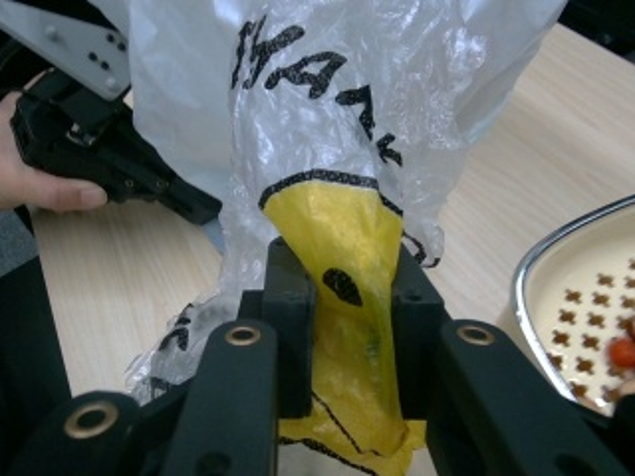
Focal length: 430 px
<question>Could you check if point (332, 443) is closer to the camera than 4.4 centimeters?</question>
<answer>nope</answer>
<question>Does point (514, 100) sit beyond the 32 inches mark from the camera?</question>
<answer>nope</answer>
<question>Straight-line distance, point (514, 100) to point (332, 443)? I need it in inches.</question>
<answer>About 17.1 inches.</answer>
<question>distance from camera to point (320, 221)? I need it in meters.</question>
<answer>About 0.087 meters.</answer>
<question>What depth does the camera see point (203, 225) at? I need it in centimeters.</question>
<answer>Somewhere near 32.9 centimeters.</answer>
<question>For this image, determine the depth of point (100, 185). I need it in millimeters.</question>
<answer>It's about 274 millimeters away.</answer>
